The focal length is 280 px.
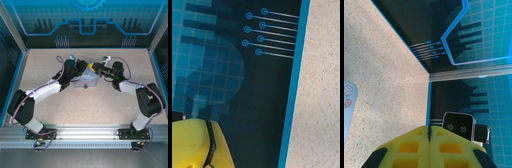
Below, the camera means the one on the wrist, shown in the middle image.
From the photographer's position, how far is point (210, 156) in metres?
0.096

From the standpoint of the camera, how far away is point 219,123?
2.366 ft

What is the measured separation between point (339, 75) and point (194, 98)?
0.368 m

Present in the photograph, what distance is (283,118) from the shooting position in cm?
76.2

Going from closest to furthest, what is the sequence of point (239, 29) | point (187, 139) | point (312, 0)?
1. point (187, 139)
2. point (312, 0)
3. point (239, 29)

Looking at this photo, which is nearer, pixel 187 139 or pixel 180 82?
pixel 187 139

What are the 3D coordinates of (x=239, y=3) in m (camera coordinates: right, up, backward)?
(-0.046, 0.215, -0.745)

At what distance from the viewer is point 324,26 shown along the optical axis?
59.6 cm

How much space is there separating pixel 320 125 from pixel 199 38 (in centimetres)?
38.0

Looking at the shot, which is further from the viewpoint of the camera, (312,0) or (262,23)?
(262,23)

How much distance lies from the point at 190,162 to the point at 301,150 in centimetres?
53.2

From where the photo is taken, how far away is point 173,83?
697 millimetres

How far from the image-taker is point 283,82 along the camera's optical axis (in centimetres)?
76.6

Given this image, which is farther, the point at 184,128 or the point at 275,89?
the point at 275,89

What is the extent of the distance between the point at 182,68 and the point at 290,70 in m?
0.291

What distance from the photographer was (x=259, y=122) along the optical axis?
2.451 feet

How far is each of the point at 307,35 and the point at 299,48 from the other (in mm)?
71

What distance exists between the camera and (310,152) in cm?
55.8

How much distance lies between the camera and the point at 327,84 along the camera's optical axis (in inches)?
21.43

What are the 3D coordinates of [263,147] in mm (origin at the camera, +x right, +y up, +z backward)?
(18, -172, -746)

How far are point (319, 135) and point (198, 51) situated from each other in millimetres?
372

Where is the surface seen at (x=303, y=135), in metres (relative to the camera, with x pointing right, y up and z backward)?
(0.099, -0.111, -0.604)

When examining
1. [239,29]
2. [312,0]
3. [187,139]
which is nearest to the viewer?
[187,139]
